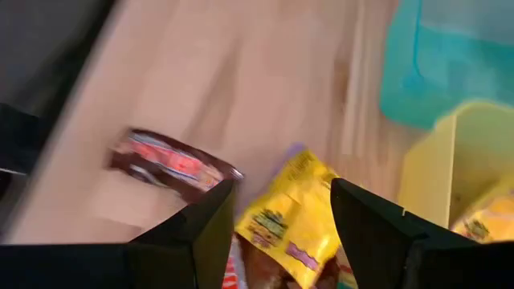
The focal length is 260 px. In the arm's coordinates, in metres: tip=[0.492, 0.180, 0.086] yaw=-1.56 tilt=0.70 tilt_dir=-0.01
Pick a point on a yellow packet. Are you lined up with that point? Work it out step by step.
Yellow packet: pixel (289, 217)
Spot straight below the gripper: (277, 205)
Offset right in the picture ≈ 0.007 m
Offset up in the picture ≈ -0.007 m
Picture right, in the arm's axes = (cos(yaw), sin(yaw)) = (cos(-1.56), sin(-1.56)) = (0.011, -1.000)
Picture up, in the arm's axes = (-sin(yaw), cos(yaw)) = (1.000, 0.011)
Move = offset right × picture right + offset up × picture up = 0.007 × (0.011, -1.000) + (-0.007) × (1.000, 0.011) = (-0.007, -0.007) m
Target = tip + move = (0.492, 0.180) + (-0.007, -0.007) = (0.485, 0.173) m
Length of the move = √((-0.007)² + (-0.007)²) = 0.010 m
Lined up (within 0.02 m)? 0.010 < 0.02, so yes
